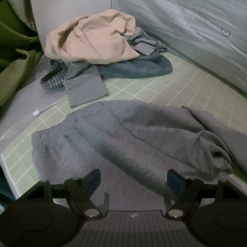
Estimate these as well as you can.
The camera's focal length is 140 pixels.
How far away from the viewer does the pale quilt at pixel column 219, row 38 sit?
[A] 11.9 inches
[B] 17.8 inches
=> [A]
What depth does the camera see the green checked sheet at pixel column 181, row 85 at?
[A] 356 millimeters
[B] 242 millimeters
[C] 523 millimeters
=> [A]
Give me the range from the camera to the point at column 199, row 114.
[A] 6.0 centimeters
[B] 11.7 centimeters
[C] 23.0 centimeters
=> [C]
